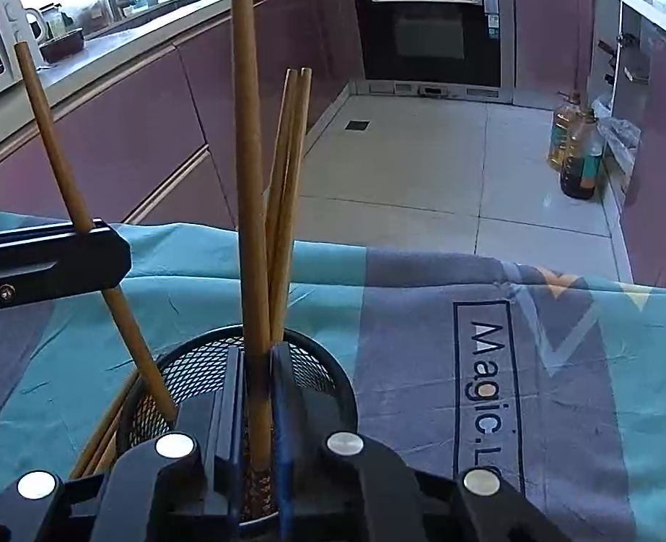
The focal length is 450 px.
camera to the surface at [418, 539] distance pls
Close to 6 cm.
Answer this for the image: the surface at [200, 443] closer to the camera than the surface at [514, 226]? (yes/no)
Yes
Checking: how far is the surface at [405, 108] from my camera right now?
The camera is 222 cm from the surface at [405, 108].
How far is the surface at [405, 108] away from the surface at [379, 175]?
About 69 cm, straight-line.
From where this photo was taken, how far away is the surface at [434, 436]?
Its depth is about 23 cm.
How far back from the lens is the surface at [379, 175]?
Maybe 176 cm.
What distance is the surface at [328, 251] from the camera at?
Somewhere near 33 cm.
what's the real distance the surface at [200, 443] to the surface at [418, 539]
My estimate is 5 cm.
